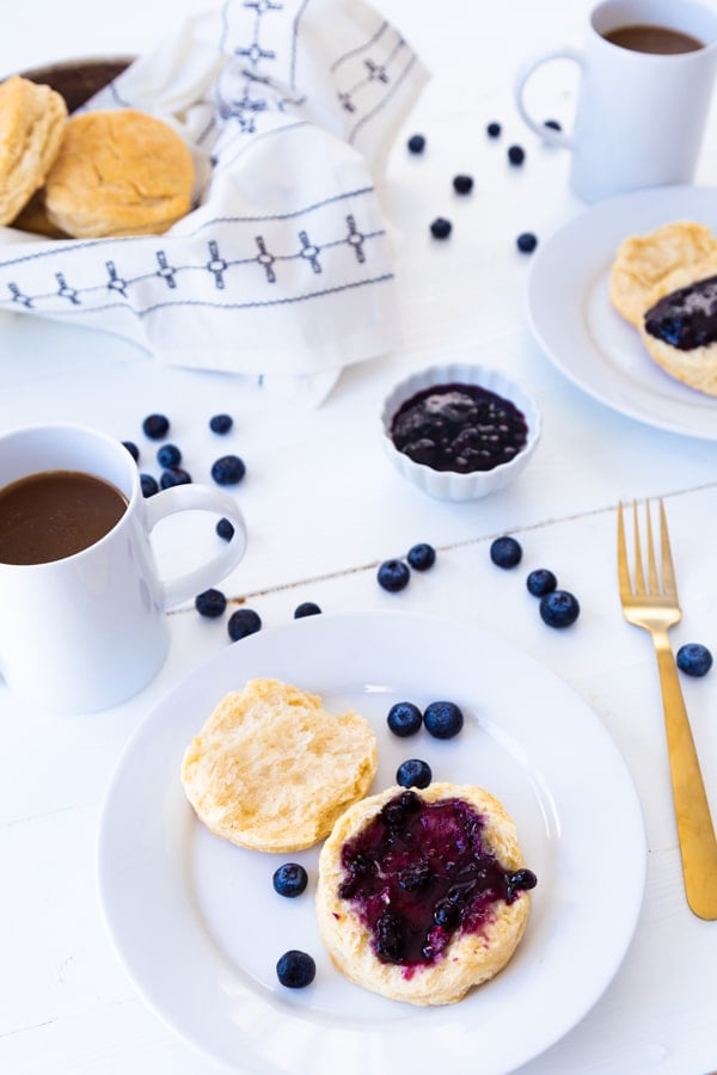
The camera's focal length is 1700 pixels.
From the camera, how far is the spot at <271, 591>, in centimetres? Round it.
76
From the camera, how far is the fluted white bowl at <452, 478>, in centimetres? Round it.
76
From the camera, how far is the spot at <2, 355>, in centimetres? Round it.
87
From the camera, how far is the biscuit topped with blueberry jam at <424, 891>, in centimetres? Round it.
61
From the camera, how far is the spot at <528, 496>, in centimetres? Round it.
79
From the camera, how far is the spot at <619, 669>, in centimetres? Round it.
72
